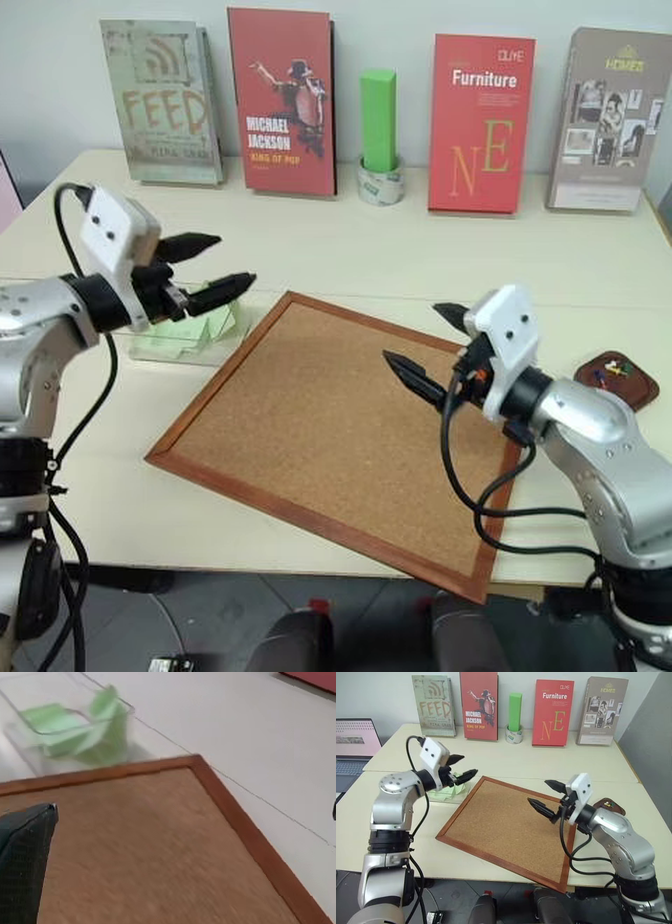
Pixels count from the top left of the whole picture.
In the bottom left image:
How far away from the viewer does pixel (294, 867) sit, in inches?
That's 12.0 inches.

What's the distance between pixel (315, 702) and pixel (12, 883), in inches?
That's roughly 21.4 inches.

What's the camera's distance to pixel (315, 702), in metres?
Roughly 0.548 metres.

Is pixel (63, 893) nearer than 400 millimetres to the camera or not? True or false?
true

